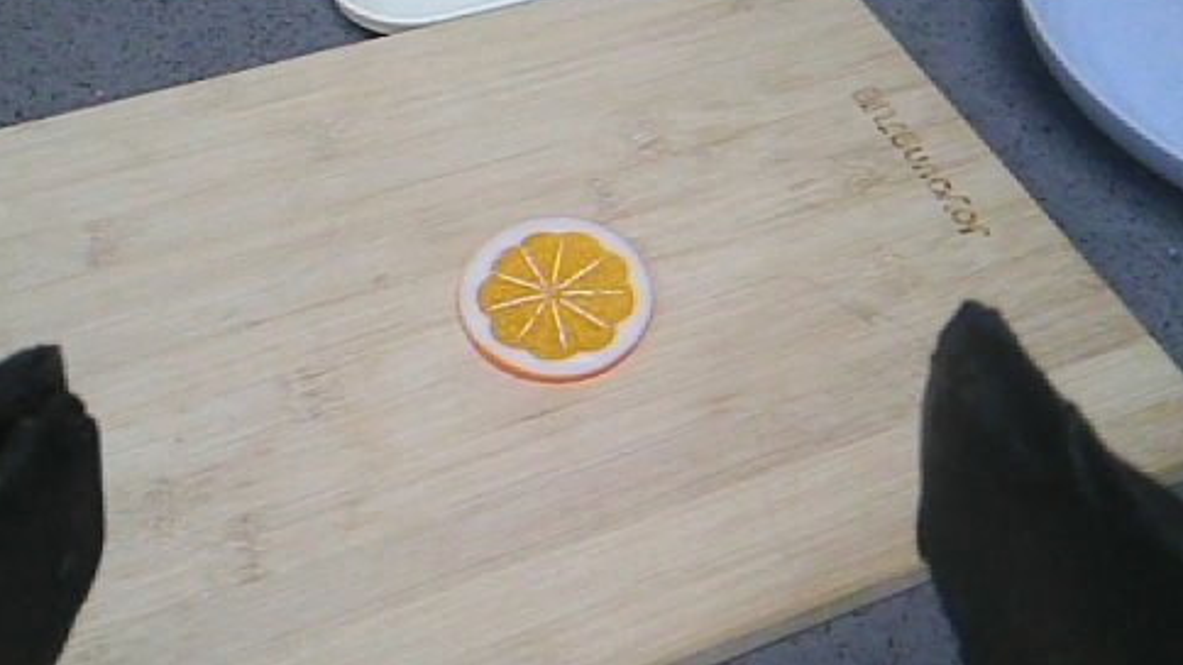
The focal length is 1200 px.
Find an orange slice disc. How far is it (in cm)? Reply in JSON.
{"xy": [553, 292], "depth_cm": 35.2}
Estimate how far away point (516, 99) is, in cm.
41.1
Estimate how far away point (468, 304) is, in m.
0.350
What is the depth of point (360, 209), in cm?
37.8
